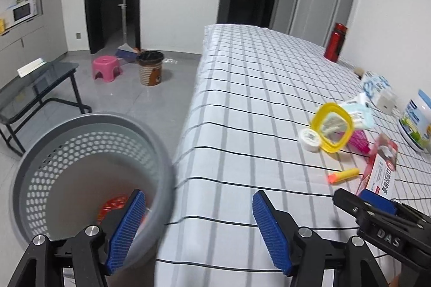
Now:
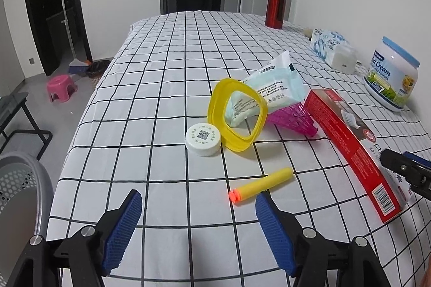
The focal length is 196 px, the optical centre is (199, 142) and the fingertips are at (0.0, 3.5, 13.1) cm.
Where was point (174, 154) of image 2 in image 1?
[292, 146]
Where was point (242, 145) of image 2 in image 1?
[331, 149]
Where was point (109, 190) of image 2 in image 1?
[250, 161]
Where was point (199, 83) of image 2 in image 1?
[293, 98]
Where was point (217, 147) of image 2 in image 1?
[318, 147]
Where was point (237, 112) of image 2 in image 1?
[327, 126]
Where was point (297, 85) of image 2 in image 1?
[370, 117]
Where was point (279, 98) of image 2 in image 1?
[358, 123]
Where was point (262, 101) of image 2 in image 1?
[351, 123]
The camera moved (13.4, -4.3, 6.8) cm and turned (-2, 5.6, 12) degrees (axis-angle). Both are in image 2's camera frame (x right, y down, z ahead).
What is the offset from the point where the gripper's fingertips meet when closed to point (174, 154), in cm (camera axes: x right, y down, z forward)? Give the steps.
Same point in image 1: (292, 146)
Lens distortion: too large to triangulate
Estimated depth ≈ 20.7 cm
Right of the camera = (x - centre x) × depth / focal length = (174 - 199) × 20.7 / 196 = -2.6 cm
Down from the camera = (y - centre y) × depth / focal length = (154 - 142) × 20.7 / 196 = 1.3 cm
From the fingertips = (right, down, depth) - fingertips = (-2.6, 1.3, 20.7) - (0.0, 3.5, 13.1) = (-2.6, -2.2, 7.6) cm
Between the fingers? no
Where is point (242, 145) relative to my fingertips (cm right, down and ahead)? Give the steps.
Same point in image 1: (331, 149)
Lens distortion: too large to triangulate
Estimated depth ≈ 20.7 cm
Right of the camera = (x - centre x) × depth / focal length = (242 - 199) × 20.7 / 196 = 4.5 cm
Down from the camera = (y - centre y) × depth / focal length = (145 - 142) × 20.7 / 196 = 0.3 cm
From the fingertips = (right, down, depth) - fingertips = (4.5, 0.3, 20.7) - (0.0, 3.5, 13.1) = (4.5, -3.2, 7.6) cm
Between the fingers? no
